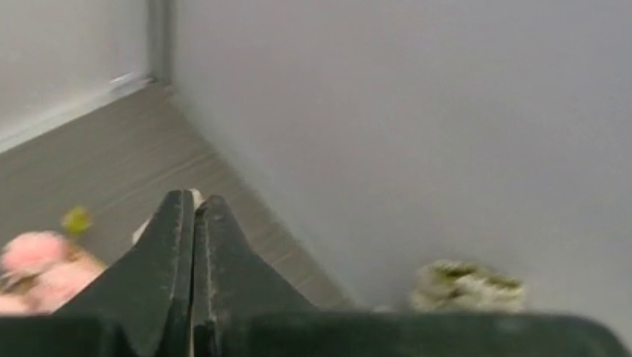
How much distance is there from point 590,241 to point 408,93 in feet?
0.600

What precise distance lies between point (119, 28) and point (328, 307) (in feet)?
1.442

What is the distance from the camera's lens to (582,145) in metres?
0.495

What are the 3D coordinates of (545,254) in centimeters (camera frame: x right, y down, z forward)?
(17.8, 5.8, 56.6)

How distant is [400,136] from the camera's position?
62.9cm

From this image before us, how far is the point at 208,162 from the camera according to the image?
2.764 feet

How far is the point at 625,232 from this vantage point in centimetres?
50.4

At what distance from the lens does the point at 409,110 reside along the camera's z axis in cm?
60.5

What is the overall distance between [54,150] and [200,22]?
250mm

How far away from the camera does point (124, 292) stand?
0.086 m

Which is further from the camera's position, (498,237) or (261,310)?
(498,237)

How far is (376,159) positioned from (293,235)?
180mm

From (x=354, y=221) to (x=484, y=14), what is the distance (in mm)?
306

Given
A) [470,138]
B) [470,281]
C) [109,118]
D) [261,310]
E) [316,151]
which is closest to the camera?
[261,310]

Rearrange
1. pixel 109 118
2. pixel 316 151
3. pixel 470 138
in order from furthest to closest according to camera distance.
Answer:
pixel 109 118 → pixel 316 151 → pixel 470 138

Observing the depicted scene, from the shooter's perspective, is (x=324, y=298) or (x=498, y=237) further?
(x=324, y=298)

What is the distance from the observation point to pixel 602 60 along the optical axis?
1.495 ft

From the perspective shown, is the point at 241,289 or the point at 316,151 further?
the point at 316,151

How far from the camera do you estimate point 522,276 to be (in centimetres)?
59.6

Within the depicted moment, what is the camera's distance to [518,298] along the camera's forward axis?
0.602m

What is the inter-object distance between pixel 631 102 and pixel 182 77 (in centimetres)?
60.2

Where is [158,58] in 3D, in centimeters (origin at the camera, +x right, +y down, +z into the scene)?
(-22.3, -16.9, 90.2)

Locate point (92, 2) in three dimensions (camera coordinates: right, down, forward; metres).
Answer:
(-0.274, -0.217, 0.769)
